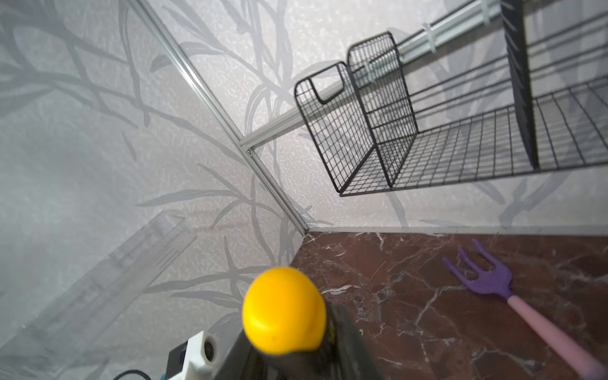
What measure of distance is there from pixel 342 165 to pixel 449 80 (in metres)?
0.278

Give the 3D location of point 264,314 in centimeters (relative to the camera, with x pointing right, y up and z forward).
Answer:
(-0.8, -3.0, 5.5)

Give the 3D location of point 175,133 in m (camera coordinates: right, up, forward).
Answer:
(-0.344, 0.154, 0.606)

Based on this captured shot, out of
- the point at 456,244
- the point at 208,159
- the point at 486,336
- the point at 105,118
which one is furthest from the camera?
the point at 208,159

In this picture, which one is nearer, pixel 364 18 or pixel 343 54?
pixel 364 18

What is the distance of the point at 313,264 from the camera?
0.678 m

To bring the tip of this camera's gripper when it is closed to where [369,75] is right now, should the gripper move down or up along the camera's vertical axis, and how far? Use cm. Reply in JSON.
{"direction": "up", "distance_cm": 23.9}

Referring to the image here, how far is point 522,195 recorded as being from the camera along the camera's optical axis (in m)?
0.407

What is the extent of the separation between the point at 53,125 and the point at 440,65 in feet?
2.480

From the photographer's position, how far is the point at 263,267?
29.70 inches

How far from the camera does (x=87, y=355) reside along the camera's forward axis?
17.72 inches

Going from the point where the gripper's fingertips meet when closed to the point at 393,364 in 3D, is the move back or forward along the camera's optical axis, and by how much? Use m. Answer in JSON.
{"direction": "forward", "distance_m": 0.284}

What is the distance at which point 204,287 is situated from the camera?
618 mm

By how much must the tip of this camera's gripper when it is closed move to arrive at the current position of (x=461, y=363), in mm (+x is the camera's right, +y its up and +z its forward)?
(257, -199, 237)

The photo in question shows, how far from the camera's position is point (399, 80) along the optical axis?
0.367 m

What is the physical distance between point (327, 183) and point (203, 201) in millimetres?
379

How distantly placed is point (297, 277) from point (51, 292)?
0.632 metres

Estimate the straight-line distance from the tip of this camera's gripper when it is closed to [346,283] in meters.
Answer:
0.509

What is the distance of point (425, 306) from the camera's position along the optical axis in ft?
1.371

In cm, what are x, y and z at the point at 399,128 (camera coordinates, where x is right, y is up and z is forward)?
(19.6, 11.3, 40.8)

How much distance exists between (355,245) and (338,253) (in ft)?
0.184

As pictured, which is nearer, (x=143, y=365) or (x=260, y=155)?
(x=143, y=365)

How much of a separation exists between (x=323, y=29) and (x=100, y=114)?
53.4 centimetres

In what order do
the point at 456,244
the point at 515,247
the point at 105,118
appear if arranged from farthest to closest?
1. the point at 105,118
2. the point at 456,244
3. the point at 515,247

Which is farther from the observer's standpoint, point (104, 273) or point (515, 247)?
point (104, 273)

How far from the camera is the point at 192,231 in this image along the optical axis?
61.1 cm

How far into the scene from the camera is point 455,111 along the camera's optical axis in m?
0.380
